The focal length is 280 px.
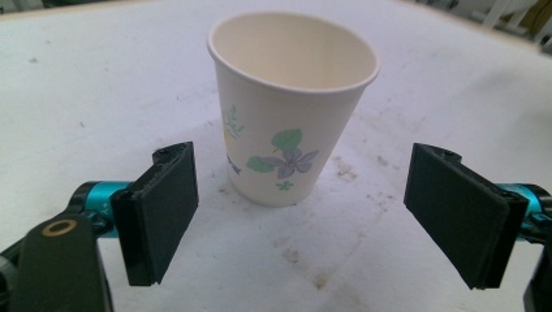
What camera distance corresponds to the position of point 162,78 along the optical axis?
232mm

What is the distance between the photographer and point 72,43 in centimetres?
25.4

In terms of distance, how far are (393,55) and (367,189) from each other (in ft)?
0.710

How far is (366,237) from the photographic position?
0.150 metres

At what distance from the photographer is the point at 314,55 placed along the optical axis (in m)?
0.147

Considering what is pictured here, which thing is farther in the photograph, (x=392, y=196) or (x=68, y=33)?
(x=68, y=33)

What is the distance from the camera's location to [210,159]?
17.6 centimetres

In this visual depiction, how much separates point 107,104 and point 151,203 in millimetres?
166

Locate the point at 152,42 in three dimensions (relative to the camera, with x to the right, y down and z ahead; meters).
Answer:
(-0.120, -0.111, 0.274)

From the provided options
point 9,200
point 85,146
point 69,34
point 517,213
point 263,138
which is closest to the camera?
point 517,213

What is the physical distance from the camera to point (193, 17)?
32.8 centimetres

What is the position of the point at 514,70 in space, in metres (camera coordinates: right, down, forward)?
(0.286, -0.102, 0.336)

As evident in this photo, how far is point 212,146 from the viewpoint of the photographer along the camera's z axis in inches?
7.24

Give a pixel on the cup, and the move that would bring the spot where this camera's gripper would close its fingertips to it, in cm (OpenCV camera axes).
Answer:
(293, 111), offset (-0.4, -2.3, -1.5)

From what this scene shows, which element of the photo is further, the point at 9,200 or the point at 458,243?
the point at 9,200

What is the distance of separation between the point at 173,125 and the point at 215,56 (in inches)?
4.13

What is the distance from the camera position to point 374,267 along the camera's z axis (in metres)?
0.139

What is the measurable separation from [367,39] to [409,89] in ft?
0.365
